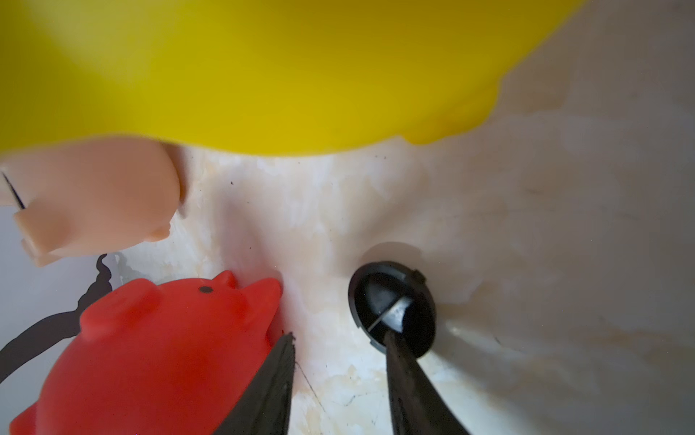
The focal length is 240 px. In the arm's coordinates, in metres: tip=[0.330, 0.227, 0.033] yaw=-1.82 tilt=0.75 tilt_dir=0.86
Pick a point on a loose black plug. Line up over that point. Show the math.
Loose black plug: at (391, 308)
Spot straight below the gripper: (364, 327)
Offset right in the picture ≈ 0.012 m
Offset up in the picture ≈ 0.012 m
Picture right, in the arm's axes = (cos(yaw), sin(yaw)) = (cos(-1.82), sin(-1.82)) = (-0.247, -0.969)
Picture up, in the arm's axes = (-sin(yaw), cos(yaw)) = (0.969, -0.247)
Move = offset right · picture right + offset up · picture up = 0.012 · (-0.247, -0.969) + 0.012 · (0.969, -0.247) = (0.009, -0.015) m
New position = tip + move = (0.330, 0.227) + (0.009, -0.015) = (0.339, 0.212) m
Distance to move = √(0.009² + (-0.015)²) = 0.017 m
Lined up already (within 0.02 m)? 0.017 < 0.02, so yes
